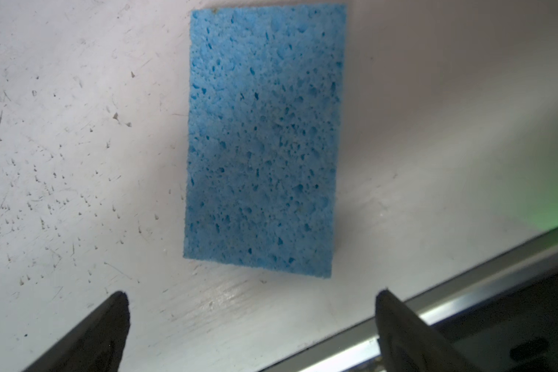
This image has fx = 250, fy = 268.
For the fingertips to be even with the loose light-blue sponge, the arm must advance five centimetres.
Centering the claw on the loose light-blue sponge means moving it zero centimetres to the right and four centimetres up.
